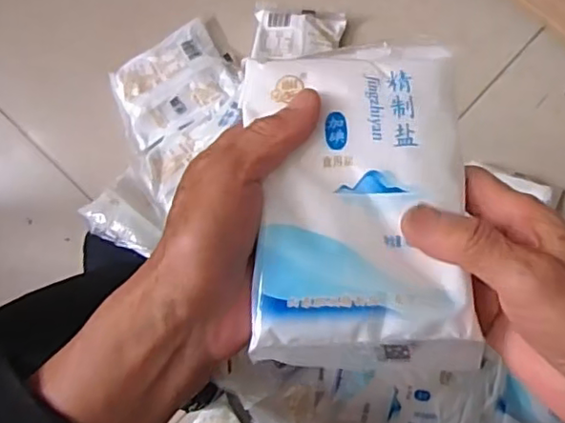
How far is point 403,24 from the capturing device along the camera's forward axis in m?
0.778

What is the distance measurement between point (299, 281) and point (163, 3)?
66.9cm

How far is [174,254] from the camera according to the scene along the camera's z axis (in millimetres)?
274

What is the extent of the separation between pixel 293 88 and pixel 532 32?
529 mm

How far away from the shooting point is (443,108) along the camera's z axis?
1.038 ft

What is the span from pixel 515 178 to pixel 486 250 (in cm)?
48.8

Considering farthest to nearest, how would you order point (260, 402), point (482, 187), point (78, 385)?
point (260, 402)
point (482, 187)
point (78, 385)

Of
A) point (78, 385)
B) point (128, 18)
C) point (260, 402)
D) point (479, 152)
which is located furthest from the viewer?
point (128, 18)

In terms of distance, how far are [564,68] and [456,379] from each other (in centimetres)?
39.3

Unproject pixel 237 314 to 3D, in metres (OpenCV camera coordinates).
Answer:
(-0.021, 0.049, 0.287)

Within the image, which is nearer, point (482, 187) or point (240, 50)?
point (482, 187)

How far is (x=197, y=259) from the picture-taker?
0.887ft

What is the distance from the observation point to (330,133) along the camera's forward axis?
0.305m

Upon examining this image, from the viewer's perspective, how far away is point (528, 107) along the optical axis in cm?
74.8

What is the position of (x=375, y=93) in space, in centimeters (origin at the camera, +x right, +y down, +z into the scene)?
(4.7, -5.9, 30.9)

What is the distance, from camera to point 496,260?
0.270 meters

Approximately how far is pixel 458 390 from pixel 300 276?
0.433 m

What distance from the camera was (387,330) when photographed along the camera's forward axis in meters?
0.295

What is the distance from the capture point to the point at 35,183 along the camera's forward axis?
82.0 cm

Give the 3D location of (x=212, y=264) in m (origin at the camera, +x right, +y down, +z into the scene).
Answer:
(-0.031, 0.024, 0.274)

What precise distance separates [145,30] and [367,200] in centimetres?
65.1

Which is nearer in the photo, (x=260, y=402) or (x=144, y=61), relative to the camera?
(x=260, y=402)

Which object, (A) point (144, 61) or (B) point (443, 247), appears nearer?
(B) point (443, 247)
